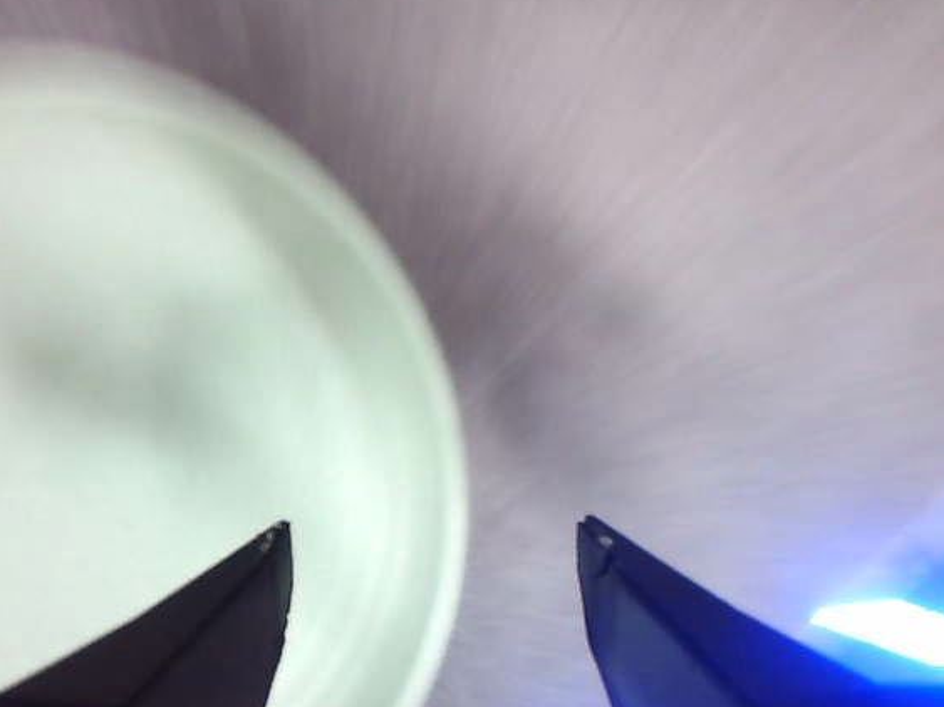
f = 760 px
Query: Along the direction of approach, how far does the green plate near 140,409 lie ahead of the tips (cm)?
Result: About 6.6cm
Query: gripper to the green plate near 140,409: go left or go right?
Result: Left
